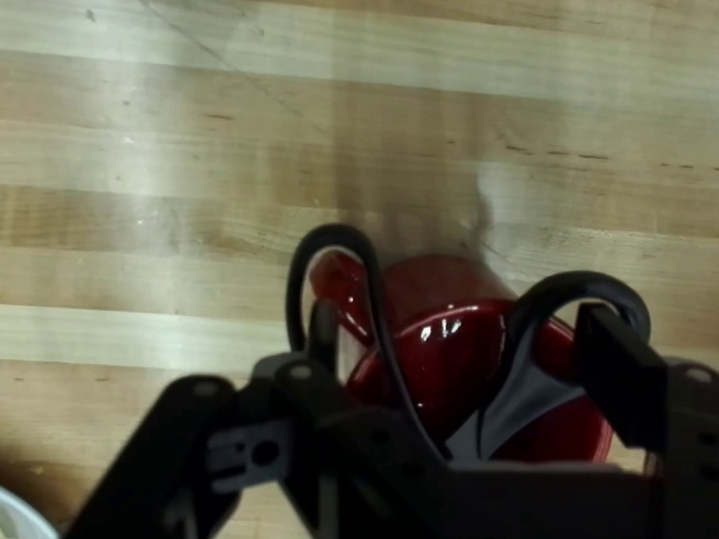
- I want to know how far pixel (387, 53) is from the scissors at pixel (520, 401). Reply in plain English.
- Approximately 14.1 centimetres.
- In this image, is the scissors at pixel (520, 401) over 9 centimetres away from the camera?
- yes
- Depth to pixel (107, 354), please. Reply in plain English.
- 25.7 centimetres.
